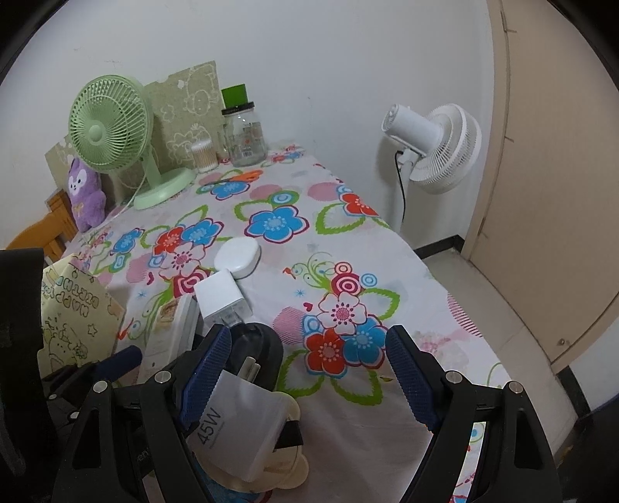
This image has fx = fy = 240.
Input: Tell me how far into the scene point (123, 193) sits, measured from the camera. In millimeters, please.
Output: 520
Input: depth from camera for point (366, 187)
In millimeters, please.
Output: 780
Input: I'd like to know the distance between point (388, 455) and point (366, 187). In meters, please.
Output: 0.793
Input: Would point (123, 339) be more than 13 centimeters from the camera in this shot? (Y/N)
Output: Y
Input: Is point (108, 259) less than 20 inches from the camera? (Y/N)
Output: Y
